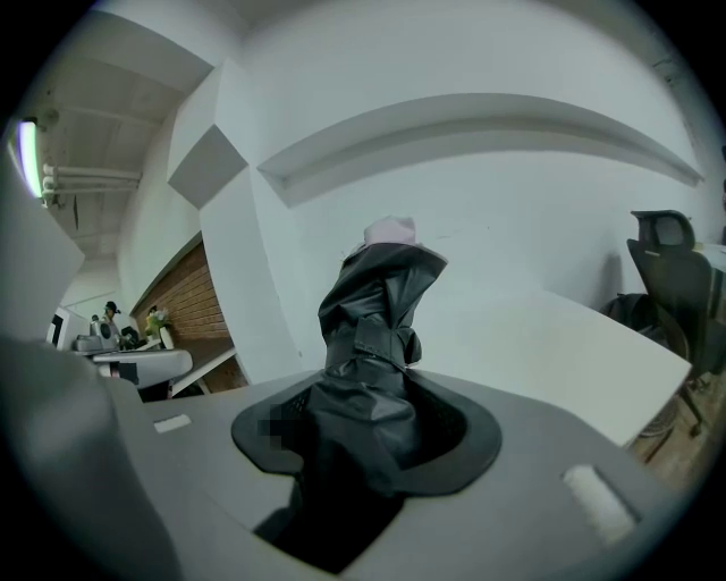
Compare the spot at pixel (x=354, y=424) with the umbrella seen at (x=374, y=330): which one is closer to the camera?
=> Looks like the spot at pixel (x=354, y=424).
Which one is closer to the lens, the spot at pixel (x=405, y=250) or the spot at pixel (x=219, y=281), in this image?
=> The nearer one is the spot at pixel (x=405, y=250).
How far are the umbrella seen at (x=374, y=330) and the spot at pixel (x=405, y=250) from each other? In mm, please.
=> I'd say 50 mm.
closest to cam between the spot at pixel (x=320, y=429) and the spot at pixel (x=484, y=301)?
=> Closer: the spot at pixel (x=320, y=429)
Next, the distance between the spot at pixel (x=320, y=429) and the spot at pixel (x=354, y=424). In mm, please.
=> Somewhere around 15 mm.
